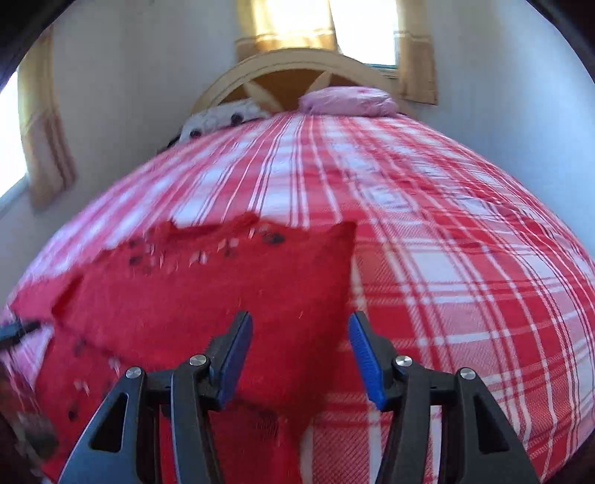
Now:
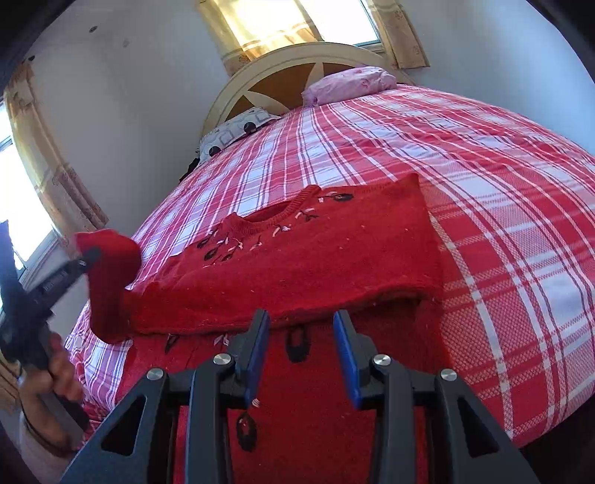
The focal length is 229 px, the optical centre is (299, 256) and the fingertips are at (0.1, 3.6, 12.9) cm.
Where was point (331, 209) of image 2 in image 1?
[254, 250]
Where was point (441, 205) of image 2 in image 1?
[381, 283]
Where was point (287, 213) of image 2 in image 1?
[214, 239]
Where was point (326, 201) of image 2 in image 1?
[254, 238]
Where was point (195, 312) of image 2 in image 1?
[104, 322]
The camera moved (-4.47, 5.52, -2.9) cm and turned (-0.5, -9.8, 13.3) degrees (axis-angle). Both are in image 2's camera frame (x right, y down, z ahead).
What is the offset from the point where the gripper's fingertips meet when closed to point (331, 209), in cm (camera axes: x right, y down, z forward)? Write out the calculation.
Same point in image 1: (254, 250)
Lens distortion: small
With the camera's turn undone = (254, 250) rotated by (0.5, 9.8, -13.3) degrees = (293, 254)
Disparity in y = 254 - 209 = 45 px
Pixels from centre = 254 - 256 = -2 px
Depth = (focal length * move down - pixels from centre * move ahead) / disparity = (229 * 5.52 - (-2) * (-2.9)) / 45 = (1264.08 - 5.8) / 45 = 1258.28 / 45 = 28.0 cm
Right of the camera ≈ 4.0 cm
Down from the camera ≈ -5.8 cm
From the fingertips = (right, down, depth) - fingertips = (4.0, -5.8, 28.0) - (0.1, 3.6, 12.9) = (3.9, -9.4, 15.1) cm
Would the fingertips close on that exact spot? no
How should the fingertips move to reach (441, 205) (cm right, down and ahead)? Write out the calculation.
Same point in image 1: (381, 283)
Lens distortion: too large to triangulate
Estimated depth ≈ 20.4 cm
Right of the camera ≈ 15.1 cm
Down from the camera ≈ -5.4 cm
From the fingertips = (right, down, depth) - fingertips = (15.1, -5.4, 20.4) - (0.1, 3.6, 12.9) = (15.0, -9.0, 7.5) cm
Would the fingertips close on that exact spot? no
